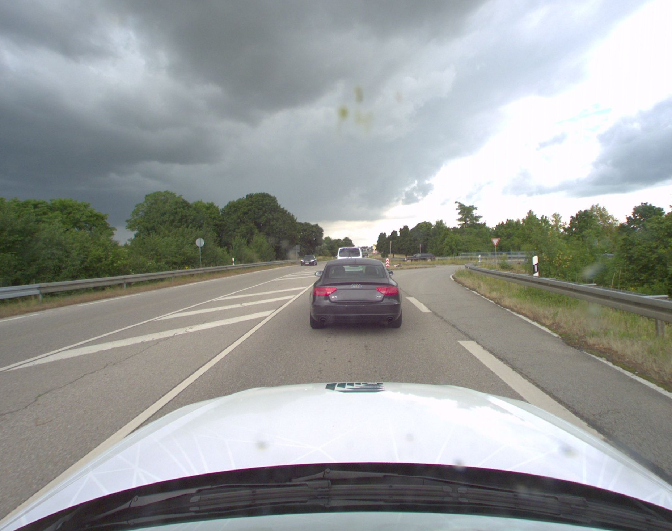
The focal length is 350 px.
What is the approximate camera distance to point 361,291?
245 inches

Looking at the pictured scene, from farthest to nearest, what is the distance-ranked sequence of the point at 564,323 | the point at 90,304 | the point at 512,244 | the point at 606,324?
1. the point at 512,244
2. the point at 90,304
3. the point at 564,323
4. the point at 606,324

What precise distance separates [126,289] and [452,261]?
37.2 metres

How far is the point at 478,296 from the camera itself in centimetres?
1141

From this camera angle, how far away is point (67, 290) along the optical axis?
1227 centimetres

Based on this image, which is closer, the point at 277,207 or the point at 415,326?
the point at 415,326

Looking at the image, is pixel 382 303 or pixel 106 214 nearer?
pixel 382 303

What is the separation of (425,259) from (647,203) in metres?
41.1

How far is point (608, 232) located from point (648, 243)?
187 ft

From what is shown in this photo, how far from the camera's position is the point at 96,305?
11.6m

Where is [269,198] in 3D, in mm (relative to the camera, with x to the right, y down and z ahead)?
(-11261, -11221, 59608)

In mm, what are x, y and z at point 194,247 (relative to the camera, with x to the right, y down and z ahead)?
(-9539, -1270, 24060)

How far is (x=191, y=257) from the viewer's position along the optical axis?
2338 centimetres

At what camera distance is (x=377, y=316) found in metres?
6.16

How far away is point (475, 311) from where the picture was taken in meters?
8.67

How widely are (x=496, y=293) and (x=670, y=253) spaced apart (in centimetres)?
943

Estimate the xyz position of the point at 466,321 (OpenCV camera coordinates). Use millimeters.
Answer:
(2794, 1169, 7447)

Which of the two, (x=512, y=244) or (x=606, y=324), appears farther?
(x=512, y=244)

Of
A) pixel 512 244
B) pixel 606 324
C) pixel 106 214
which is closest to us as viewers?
pixel 606 324

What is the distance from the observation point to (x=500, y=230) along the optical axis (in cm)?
7641

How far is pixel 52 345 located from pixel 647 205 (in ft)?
235

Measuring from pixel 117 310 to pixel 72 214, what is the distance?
1595 inches

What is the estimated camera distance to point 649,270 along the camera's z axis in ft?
52.8
